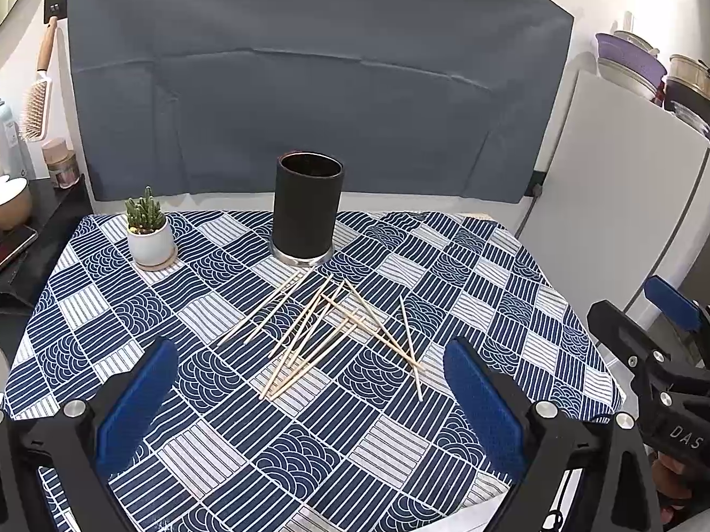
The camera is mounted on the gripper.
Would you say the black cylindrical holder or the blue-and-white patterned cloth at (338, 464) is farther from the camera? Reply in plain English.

The black cylindrical holder is the farther one.

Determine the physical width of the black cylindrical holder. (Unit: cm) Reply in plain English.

9.9 centimetres or so.

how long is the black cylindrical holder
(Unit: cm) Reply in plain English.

Maybe 19.1 centimetres.

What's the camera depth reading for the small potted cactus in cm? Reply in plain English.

Roughly 46.2 centimetres.

